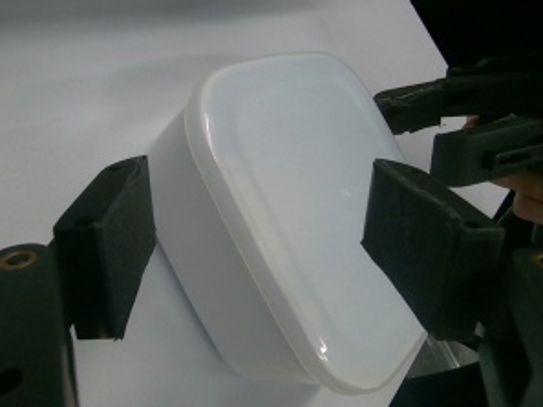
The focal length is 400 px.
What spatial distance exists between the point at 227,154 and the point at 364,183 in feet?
0.24

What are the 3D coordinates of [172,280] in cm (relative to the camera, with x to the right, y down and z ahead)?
(-4.2, 3.3, 16.7)

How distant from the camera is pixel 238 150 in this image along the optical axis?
12.7cm

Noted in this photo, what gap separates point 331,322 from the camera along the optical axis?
13.1cm

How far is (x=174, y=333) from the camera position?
16.0 cm

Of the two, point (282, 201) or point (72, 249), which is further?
point (282, 201)

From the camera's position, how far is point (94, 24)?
0.18m

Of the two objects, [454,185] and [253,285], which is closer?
[253,285]

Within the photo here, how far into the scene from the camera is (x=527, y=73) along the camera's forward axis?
223 millimetres

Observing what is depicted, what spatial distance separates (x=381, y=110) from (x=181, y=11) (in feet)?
0.42

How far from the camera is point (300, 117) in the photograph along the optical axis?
0.16m

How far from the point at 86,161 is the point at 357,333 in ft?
0.41

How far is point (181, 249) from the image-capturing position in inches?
6.09

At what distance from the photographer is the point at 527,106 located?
224mm

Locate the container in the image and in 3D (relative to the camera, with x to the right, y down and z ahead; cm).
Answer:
(286, 198), at (0.5, -0.2, 13.6)

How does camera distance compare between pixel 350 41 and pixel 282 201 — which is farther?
pixel 350 41

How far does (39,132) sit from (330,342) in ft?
0.44

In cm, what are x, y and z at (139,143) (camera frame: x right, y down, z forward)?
(-6.1, -2.8, 17.9)
